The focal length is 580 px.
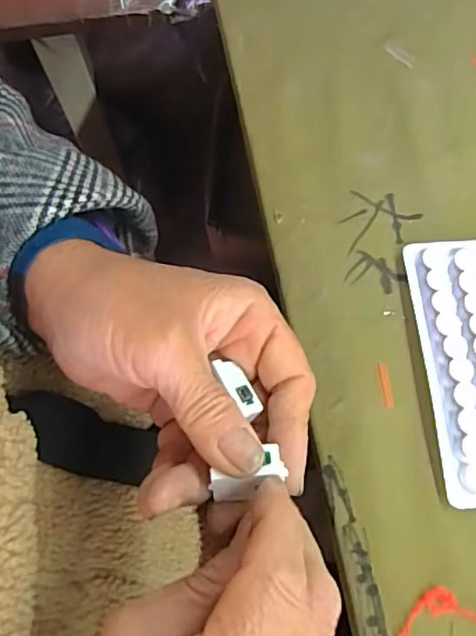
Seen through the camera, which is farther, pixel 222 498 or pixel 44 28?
pixel 44 28

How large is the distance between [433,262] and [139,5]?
11.45 inches

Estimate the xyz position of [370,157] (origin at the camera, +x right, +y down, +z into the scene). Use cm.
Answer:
(7.8, -9.6, 32.4)

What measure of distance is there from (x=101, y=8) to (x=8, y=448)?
33.1 cm

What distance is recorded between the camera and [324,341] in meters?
0.30

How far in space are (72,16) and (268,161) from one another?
208mm

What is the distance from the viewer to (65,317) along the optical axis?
229 millimetres

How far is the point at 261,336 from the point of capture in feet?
0.78

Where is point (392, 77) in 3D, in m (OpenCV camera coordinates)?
(0.096, -0.152, 0.339)

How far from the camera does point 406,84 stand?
0.34m

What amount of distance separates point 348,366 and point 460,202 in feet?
0.38

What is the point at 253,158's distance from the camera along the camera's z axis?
32.7cm

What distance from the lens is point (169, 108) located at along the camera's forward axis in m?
1.01

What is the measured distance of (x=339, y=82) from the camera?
33.6cm

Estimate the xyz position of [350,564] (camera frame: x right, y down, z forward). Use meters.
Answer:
(0.051, 0.107, 0.274)

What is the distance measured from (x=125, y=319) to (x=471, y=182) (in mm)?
219

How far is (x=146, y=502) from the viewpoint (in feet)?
0.71

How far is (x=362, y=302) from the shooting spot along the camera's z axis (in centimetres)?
30.4

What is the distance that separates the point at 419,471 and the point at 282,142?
189 millimetres
